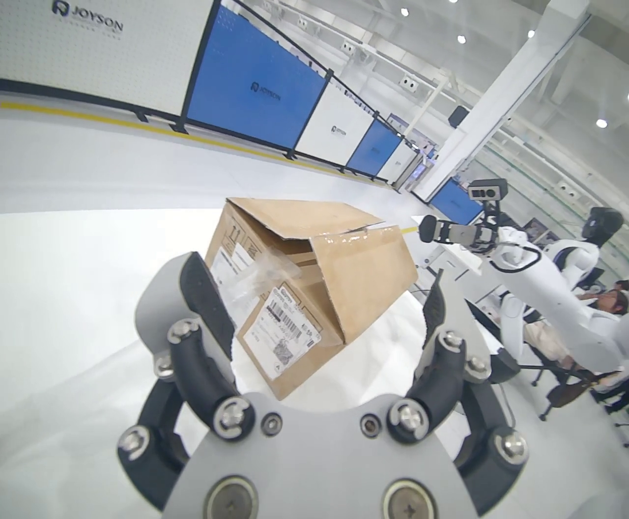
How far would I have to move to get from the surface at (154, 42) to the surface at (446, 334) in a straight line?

2.54 meters

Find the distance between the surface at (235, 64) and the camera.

2.02 meters

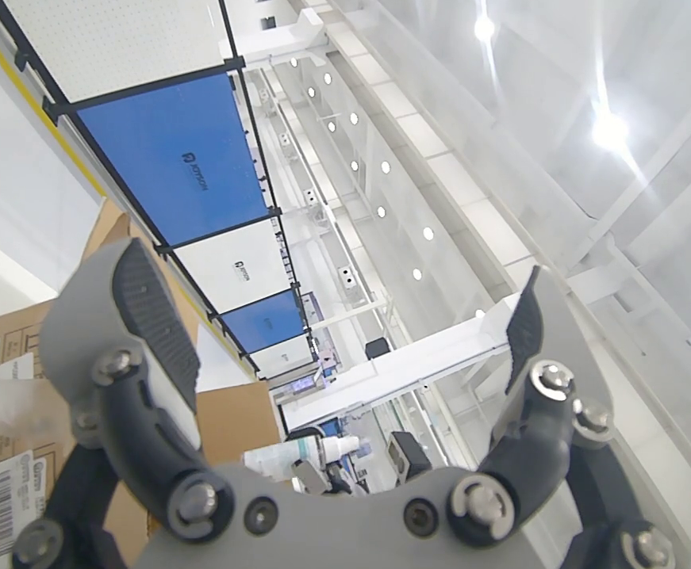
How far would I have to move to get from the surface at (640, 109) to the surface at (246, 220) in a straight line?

4.12 meters

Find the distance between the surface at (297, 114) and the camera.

8.05 meters

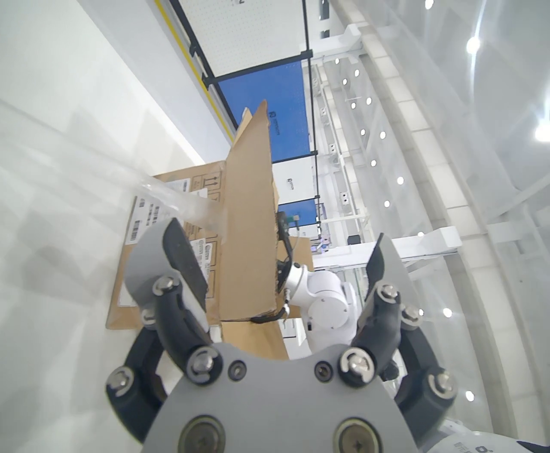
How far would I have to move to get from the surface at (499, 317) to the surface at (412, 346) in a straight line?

5.70 meters

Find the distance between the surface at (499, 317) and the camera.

3.58 meters

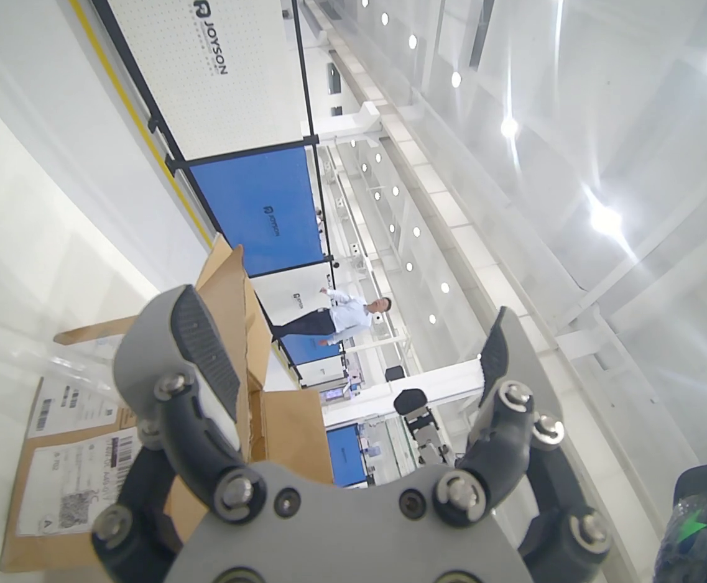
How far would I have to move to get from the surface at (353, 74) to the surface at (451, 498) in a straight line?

9.81 meters

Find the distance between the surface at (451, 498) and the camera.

0.06 meters

